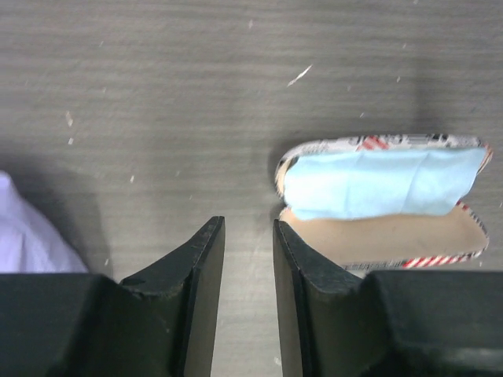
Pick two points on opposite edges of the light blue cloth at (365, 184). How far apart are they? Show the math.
Real span ≈ 14.2 cm
Edges: (284, 187), (473, 181)
Span in the image = √((473 − 284)² + (187 − 181)²) = 189 px
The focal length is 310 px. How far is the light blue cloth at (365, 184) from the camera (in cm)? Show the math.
Depth = focal length × real span ÷ span in the image = 310 × 14.2 ÷ 189 = 23.3 cm
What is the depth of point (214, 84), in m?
0.246
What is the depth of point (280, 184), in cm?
23.6
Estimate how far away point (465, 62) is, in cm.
25.8
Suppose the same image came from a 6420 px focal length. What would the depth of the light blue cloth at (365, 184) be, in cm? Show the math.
Depth = focal length × real span ÷ span in the image = 6420 × 14.2 ÷ 189 = 482.3 cm
